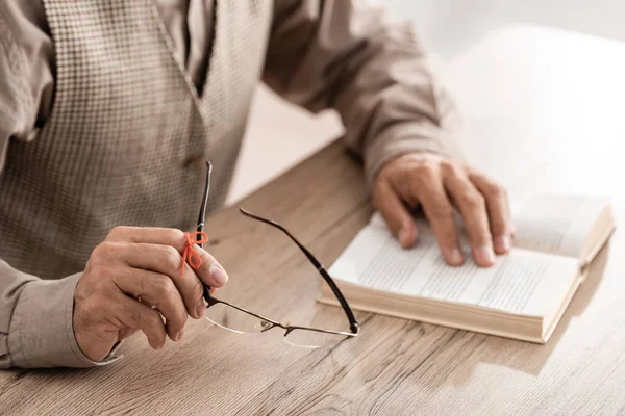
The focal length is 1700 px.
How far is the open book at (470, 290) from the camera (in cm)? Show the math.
Edges: (331, 265), (588, 265)
Actual size: about 22.8 cm
Size in pixels = 588 - 331 = 257 px
Distance from the camera = focal length * actual size / size in pixels = 1700 * 22.8 / 257 = 150.8 cm
